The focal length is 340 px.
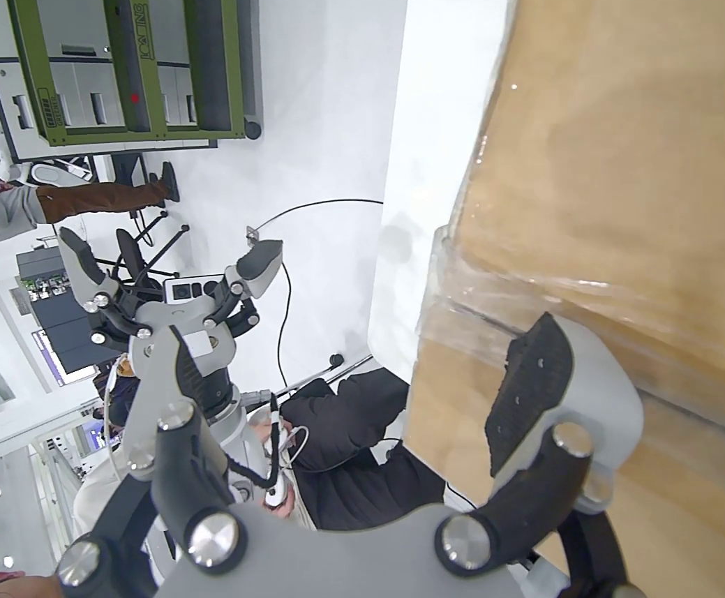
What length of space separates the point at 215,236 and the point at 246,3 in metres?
1.287

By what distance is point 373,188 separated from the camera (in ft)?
3.788

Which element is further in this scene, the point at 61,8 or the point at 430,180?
the point at 61,8

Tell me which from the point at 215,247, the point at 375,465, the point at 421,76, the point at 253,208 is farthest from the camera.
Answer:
the point at 215,247

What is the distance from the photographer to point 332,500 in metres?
0.787

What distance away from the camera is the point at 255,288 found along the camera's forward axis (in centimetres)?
23.9

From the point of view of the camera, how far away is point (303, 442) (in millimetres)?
793

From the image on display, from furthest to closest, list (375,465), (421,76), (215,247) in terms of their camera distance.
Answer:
1. (215,247)
2. (375,465)
3. (421,76)

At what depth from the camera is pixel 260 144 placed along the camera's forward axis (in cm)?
151.4

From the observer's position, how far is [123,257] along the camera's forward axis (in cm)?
225.8

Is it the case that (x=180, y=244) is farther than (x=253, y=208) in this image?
Yes

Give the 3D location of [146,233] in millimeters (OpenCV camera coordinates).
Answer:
(-1760, -524, 2608)

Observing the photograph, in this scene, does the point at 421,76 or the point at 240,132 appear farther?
the point at 240,132

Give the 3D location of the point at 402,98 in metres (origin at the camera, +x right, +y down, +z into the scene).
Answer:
(0.034, -0.183, 0.307)

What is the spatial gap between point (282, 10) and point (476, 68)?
1.298 m

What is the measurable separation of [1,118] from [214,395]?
1577mm

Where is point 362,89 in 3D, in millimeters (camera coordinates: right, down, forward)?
(-9, -656, 1054)

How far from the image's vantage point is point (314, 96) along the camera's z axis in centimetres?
119.9

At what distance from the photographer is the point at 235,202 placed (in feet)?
6.048

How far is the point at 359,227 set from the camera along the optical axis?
1.257 m

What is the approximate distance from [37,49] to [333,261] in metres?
1.093

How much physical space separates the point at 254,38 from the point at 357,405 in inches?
57.54

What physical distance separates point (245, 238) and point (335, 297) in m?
0.770
